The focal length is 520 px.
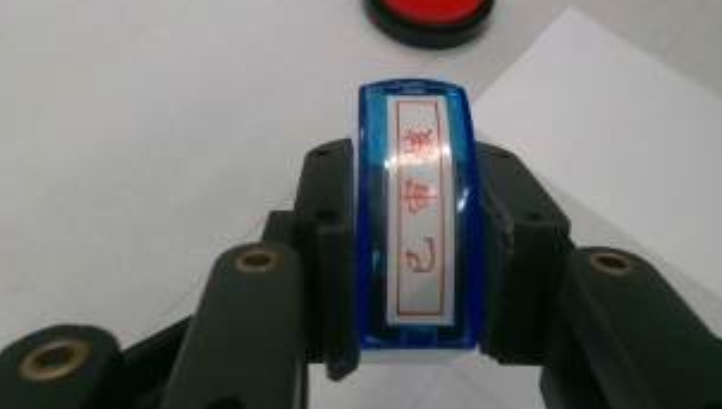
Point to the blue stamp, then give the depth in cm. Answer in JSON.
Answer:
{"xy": [417, 218], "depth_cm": 9.9}

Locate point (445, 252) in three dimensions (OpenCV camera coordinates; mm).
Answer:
(16, 9, 98)

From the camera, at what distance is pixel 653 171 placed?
239 millimetres

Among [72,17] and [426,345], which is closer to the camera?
[426,345]

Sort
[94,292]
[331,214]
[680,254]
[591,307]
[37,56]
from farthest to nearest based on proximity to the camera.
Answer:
1. [37,56]
2. [680,254]
3. [94,292]
4. [331,214]
5. [591,307]

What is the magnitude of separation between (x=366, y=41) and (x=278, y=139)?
73 mm

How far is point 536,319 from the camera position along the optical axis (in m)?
0.090

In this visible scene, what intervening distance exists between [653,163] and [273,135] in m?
0.177

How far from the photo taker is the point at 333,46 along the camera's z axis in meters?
0.261

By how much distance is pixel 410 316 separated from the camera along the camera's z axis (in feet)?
0.320

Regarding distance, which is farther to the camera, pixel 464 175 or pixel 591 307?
pixel 464 175

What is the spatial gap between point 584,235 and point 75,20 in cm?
25.9

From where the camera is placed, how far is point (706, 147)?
24.8 centimetres

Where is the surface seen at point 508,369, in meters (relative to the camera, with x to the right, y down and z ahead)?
(0.055, 0.062, 0.190)

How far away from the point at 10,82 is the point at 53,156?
48mm

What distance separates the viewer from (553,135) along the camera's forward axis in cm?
24.5

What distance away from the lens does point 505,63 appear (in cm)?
26.4

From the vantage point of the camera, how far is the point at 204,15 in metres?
0.266
